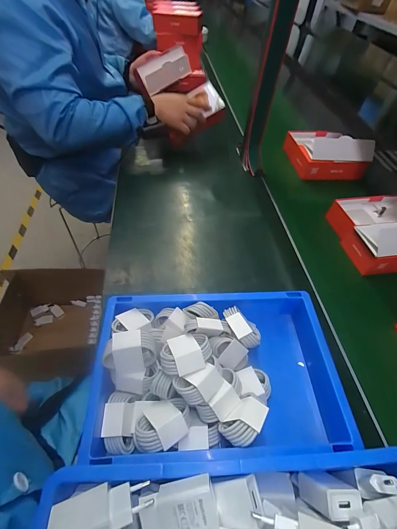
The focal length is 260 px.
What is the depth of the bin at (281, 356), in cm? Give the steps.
Opposite edges: (79, 451), (363, 442)
Physical size ≈ 38.7 cm
Size in the image = √((363 − 79)² + (451 − 442)²) = 284 px
Depth = focal length × physical size ÷ size in the image = 260 × 38.7 ÷ 284 = 35.4 cm
